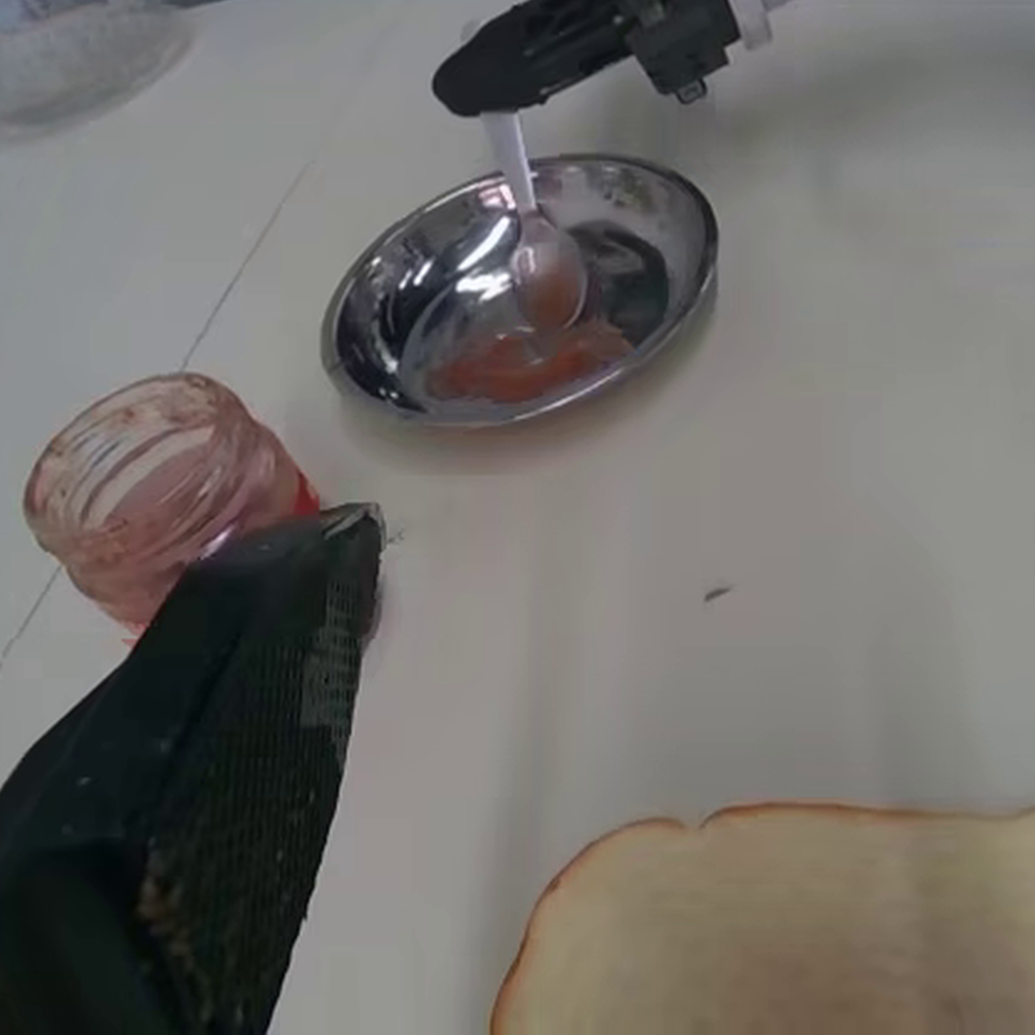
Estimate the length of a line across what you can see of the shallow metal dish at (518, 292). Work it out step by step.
Actual span: about 13.6 cm
Opposite edges: (328, 367), (711, 218)
Span in the image = sqrt((711 - 328)^2 + (367 - 218)^2) = 411 px
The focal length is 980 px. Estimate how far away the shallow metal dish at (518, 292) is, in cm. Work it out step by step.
Depth = focal length * actual span / span in the image = 980 * 13.6 / 411 = 32.4 cm
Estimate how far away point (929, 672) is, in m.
0.223
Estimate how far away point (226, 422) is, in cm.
23.1
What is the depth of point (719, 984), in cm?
17.9
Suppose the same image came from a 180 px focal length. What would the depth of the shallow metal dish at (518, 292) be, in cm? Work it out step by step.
Depth = focal length * actual span / span in the image = 180 * 13.6 / 411 = 6.0 cm
